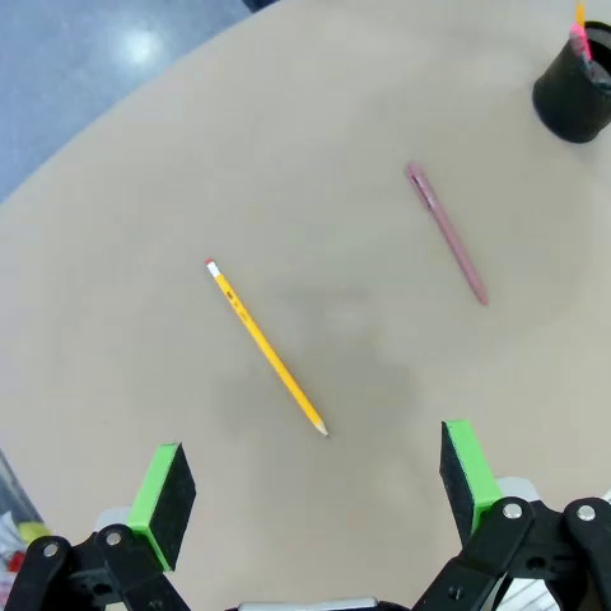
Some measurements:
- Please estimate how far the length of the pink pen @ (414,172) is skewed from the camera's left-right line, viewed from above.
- Approximately 62°
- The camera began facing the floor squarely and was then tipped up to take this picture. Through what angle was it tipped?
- Approximately 6°
